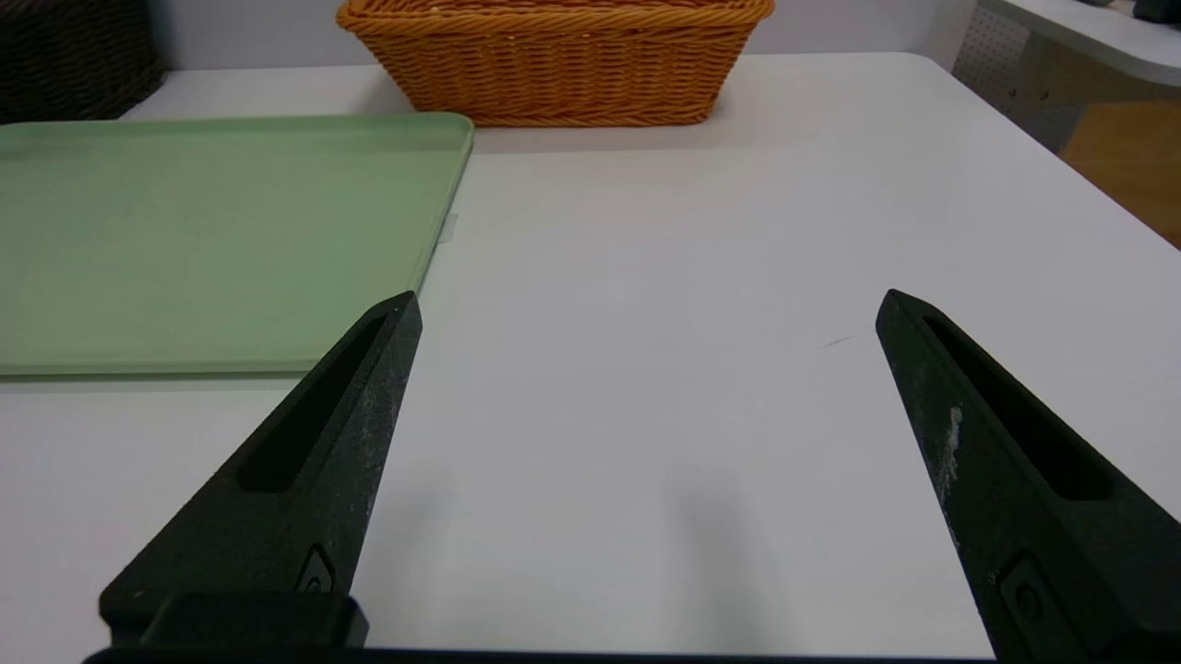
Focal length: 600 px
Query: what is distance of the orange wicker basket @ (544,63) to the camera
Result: about 40.6 cm
